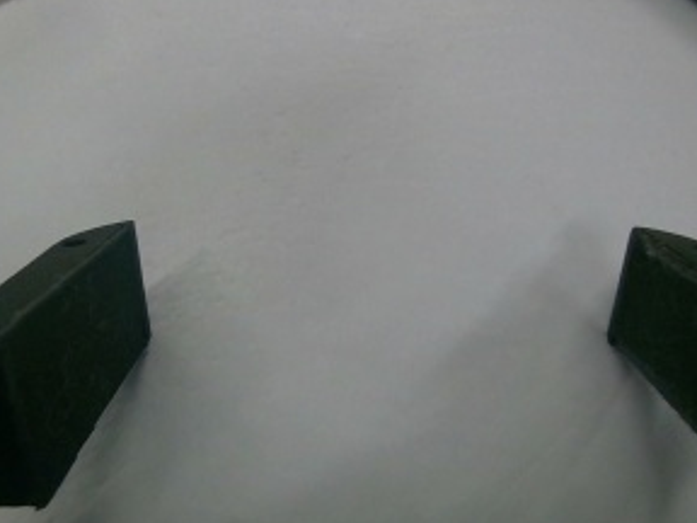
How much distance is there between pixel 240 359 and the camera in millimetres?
98

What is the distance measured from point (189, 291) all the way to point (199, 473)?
0.03m

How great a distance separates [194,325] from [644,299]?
7.9cm

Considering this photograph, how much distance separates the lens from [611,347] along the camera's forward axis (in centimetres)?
10.1

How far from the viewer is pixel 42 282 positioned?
6.8 centimetres

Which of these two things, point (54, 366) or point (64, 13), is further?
point (64, 13)

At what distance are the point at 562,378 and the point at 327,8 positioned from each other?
0.11m

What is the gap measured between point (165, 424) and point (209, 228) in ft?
0.13

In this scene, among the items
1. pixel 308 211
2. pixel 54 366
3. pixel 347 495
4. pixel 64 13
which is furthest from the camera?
pixel 64 13

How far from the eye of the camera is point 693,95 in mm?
128

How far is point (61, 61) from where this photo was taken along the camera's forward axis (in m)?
0.13

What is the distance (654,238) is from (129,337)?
3.37 inches

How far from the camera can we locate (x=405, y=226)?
0.11 metres

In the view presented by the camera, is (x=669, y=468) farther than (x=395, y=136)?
No

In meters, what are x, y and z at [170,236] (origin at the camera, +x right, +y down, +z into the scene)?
(-0.037, -0.005, 0.109)

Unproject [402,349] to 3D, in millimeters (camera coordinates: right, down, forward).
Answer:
(10, 17, 100)

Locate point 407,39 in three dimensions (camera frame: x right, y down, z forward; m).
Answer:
(0.015, -0.056, 0.133)

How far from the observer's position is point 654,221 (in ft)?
0.37

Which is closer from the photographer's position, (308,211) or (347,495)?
(347,495)

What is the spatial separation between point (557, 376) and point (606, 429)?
0.040ft

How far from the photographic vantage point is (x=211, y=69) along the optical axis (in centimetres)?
12.8

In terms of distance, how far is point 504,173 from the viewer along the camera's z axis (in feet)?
0.39

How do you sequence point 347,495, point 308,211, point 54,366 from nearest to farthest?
point 54,366 < point 347,495 < point 308,211
